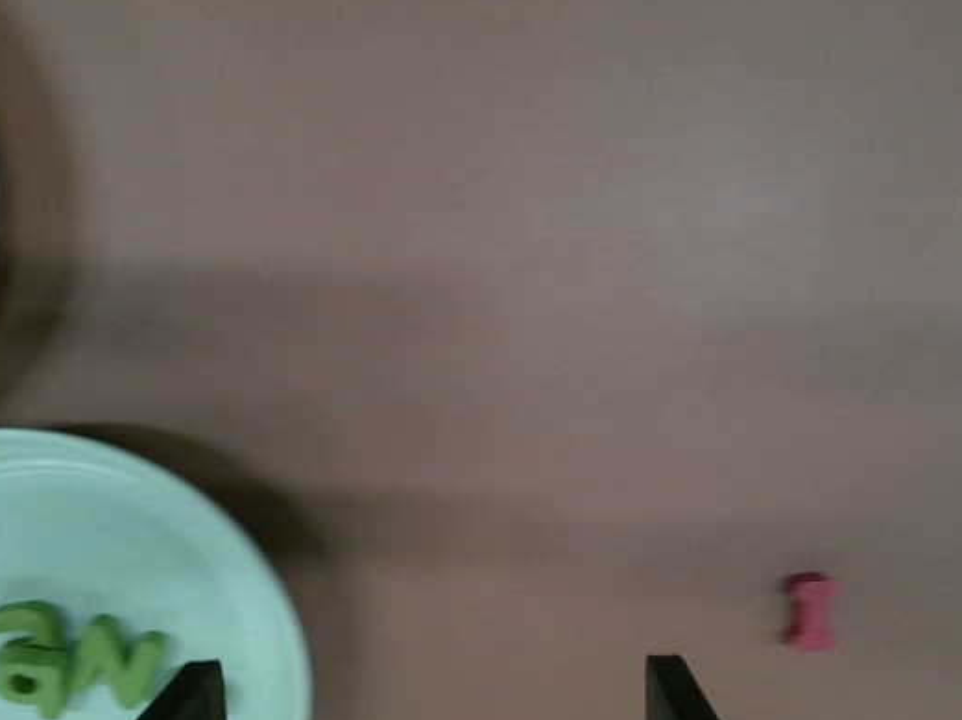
Which way is the mint green plate at (6, 516) from the fingertips, left or right, and how far?
(A) 0.168m to the right (B) 0.168m to the left
Answer: B
What's the gripper-frame vertical offset between the gripper's line and the mint green plate at (6, 516)?
Answer: 0.007m up
What is the projected distance from the fingertips to the mint green plate at (6, 516) along the approach direction?
(A) 0.214m (B) 0.053m (C) 0.107m
Answer: C
